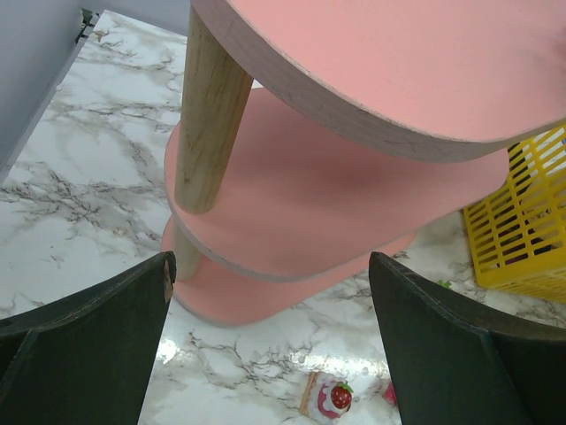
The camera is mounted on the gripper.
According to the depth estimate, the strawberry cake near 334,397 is 13.7 inches from the camera.
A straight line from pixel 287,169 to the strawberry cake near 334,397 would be 9.2 inches long.
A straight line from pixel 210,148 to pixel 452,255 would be 19.9 inches long.
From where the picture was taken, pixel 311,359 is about 16.6 inches away.
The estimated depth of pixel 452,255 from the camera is 22.4 inches.
